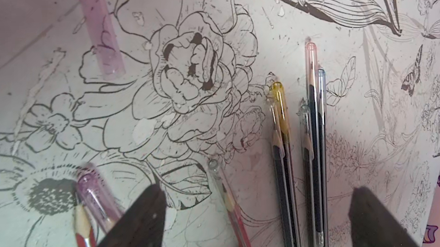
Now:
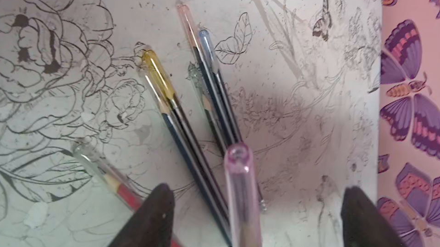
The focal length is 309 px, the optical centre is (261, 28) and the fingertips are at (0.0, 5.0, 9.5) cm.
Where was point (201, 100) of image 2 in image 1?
[303, 138]
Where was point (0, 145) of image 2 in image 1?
[159, 150]
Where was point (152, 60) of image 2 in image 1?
[278, 92]
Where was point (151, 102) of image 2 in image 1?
[267, 132]
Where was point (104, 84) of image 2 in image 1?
[238, 108]
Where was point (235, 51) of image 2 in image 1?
[338, 93]
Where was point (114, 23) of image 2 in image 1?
[258, 51]
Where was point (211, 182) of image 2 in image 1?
[294, 219]
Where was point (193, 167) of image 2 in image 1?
[285, 201]
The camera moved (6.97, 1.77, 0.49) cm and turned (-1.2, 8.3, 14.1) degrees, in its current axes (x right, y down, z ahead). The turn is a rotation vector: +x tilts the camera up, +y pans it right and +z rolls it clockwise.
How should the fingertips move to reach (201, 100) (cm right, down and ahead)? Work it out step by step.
Match in image 1: (303, 138)
Lens distortion: small
Without the rotation = (303, 138) rotated by (1.2, -8.3, -14.1) degrees = (282, 121)
Shift in x = 282 - 201 = 81 px
Pixels from centre = 282 - 261 = 21 px
Depth = (focal length * move right - pixels from centre * move ahead) / shift = (309 * 6.97 - 21 * 0.49) / 81 = (2153.73 - 10.29) / 81 = 2143.44 / 81 = 26.5 cm
Right of the camera ≈ -5.1 cm
Down from the camera ≈ 5.8 cm
Offset = (right, down, depth) - fingertips = (-5.1, 5.8, 26.5) - (0.0, 5.0, 9.5) = (-5.1, 0.8, 17.0) cm
Between the fingers? no
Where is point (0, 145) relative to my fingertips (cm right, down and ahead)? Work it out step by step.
Match in image 1: (159, 150)
Lens distortion: small
Without the rotation = (159, 150) rotated by (1.2, -8.3, -14.1) degrees = (143, 177)
Shift in x = 143 - 0 = 143 px
Pixels from centre = 143 - 261 = -118 px
Depth = (focal length * move right - pixels from centre * move ahead) / shift = (309 * 6.97 - (-118) * 0.49) / 143 = (2153.73 - (-57.82)) / 143 = 2211.55 / 143 = 15.5 cm
Right of the camera ≈ -13.1 cm
Down from the camera ≈ 5.5 cm
Offset = (right, down, depth) - fingertips = (-13.1, 5.5, 15.5) - (0.0, 5.0, 9.5) = (-13.1, 0.5, 6.0) cm
Between the fingers? no
